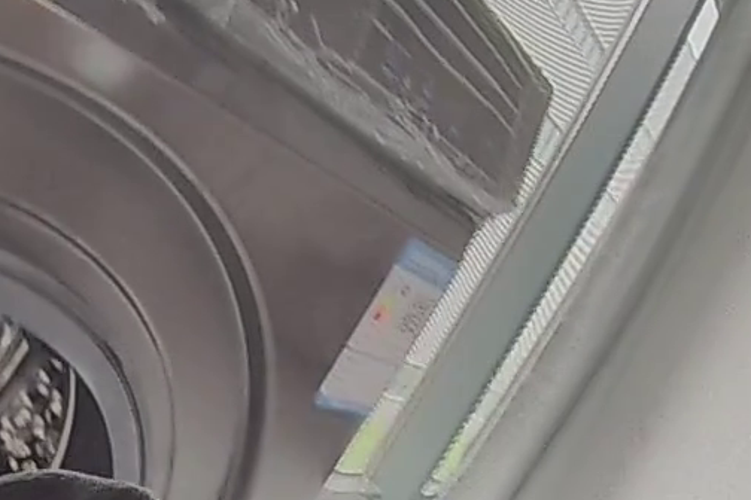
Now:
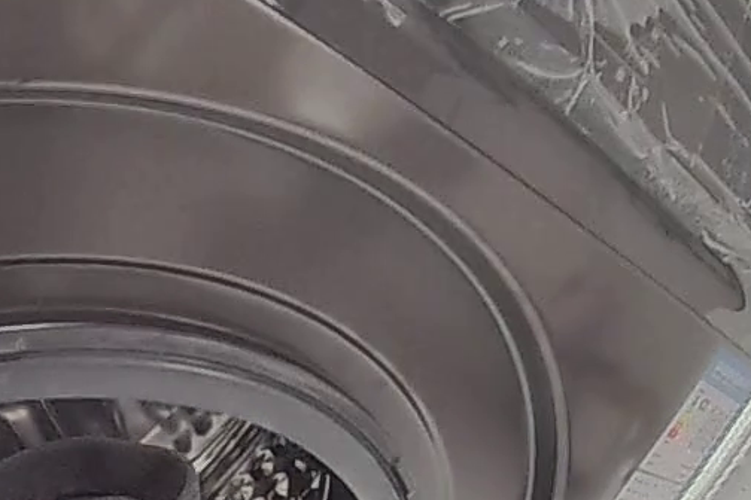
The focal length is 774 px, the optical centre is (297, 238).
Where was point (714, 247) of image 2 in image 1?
[384, 143]
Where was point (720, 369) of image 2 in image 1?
[413, 257]
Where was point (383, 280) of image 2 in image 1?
[74, 173]
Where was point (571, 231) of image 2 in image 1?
[243, 129]
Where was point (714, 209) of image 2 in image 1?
[382, 110]
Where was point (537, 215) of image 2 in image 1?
[207, 114]
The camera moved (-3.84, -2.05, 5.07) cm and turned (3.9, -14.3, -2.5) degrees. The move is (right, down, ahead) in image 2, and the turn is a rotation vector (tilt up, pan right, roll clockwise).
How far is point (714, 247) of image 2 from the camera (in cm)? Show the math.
In image 1: (384, 143)
Lens distortion: too large to triangulate
Estimated depth ≈ 30.3 cm
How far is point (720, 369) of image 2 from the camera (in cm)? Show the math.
In image 1: (413, 257)
Lens distortion: too large to triangulate
Estimated depth ≈ 35.7 cm
